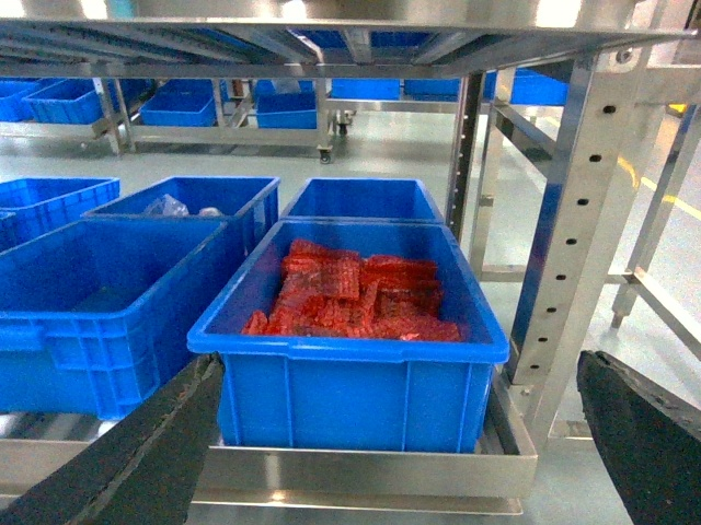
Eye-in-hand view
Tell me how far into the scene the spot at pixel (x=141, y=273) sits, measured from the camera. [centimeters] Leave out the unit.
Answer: 95.1
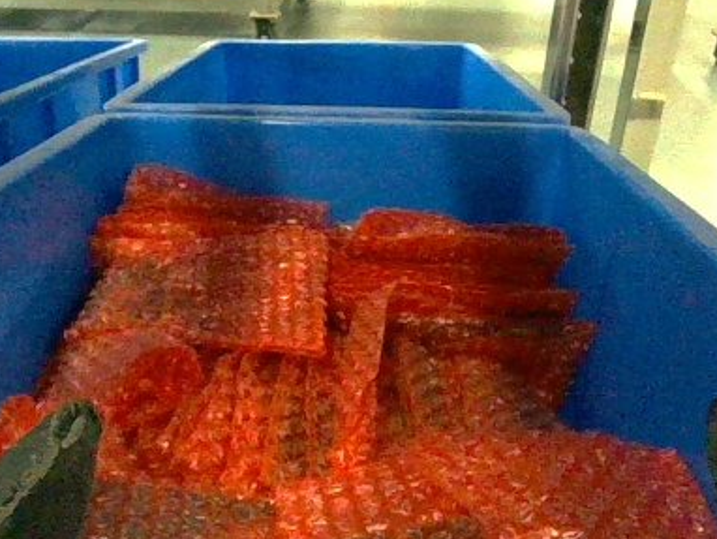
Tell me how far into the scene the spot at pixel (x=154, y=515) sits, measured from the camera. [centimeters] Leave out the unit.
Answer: 25.4
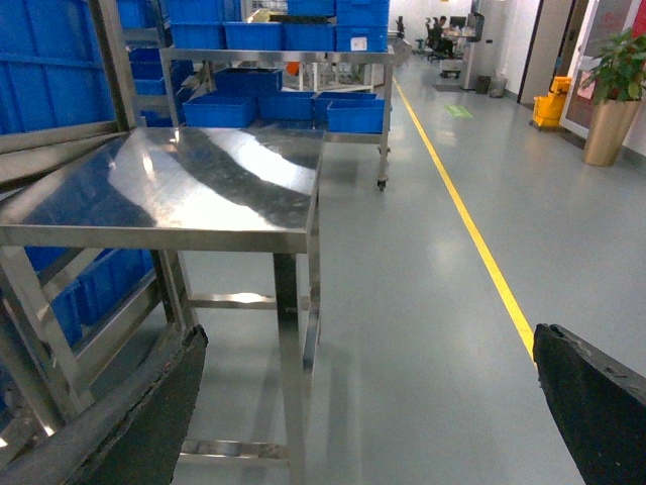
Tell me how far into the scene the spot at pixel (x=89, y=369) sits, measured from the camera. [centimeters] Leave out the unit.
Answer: 107.2
